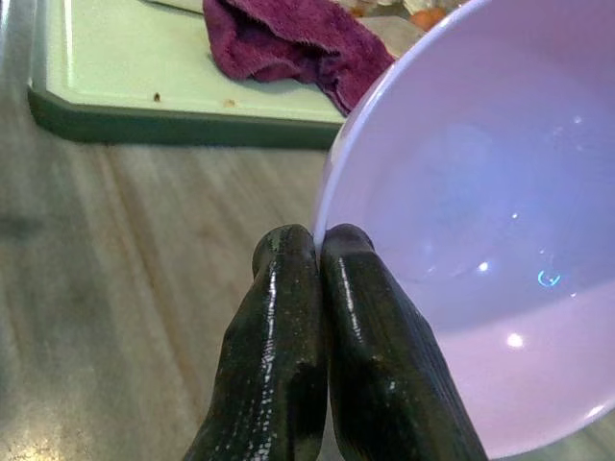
The depth of point x=188, y=114 is 25 cm.
From where the picture was taken, point x=382, y=277 is about 7 cm away.
A straight line from point x=537, y=81 to point x=382, y=277 would be 10 cm long.
The camera is separated from point x=537, y=81 by 12 cm.
The nearer to the camera, of point x=137, y=15 and point x=74, y=132, is point x=74, y=132.
From the viewpoint of this photo, point x=36, y=140 is 23 cm away.
